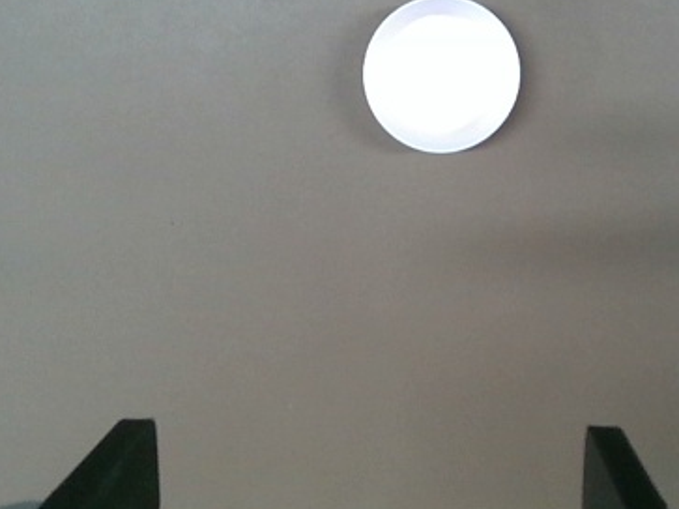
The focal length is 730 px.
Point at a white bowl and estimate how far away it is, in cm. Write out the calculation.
Position in the image: (444, 73)
Endpoints: (363, 74), (520, 74)
Span in the image = 520 - 363 = 157 px
Physical span: about 12.4 cm
Distance = focal length * physical span / span in the image = 730 * 12.4 / 157 = 57.7 cm
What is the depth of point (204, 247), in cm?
61.7
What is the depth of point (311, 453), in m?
0.649
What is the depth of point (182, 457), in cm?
65.2
